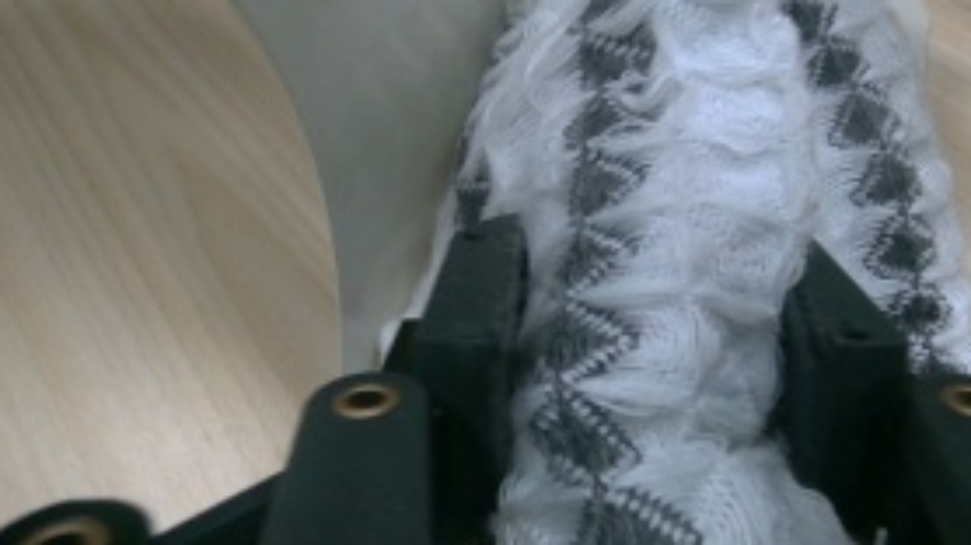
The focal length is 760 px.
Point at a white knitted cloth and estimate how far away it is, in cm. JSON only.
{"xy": [700, 131], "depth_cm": 8.5}
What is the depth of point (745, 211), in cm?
8.2
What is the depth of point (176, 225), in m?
0.148
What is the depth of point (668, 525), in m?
0.070
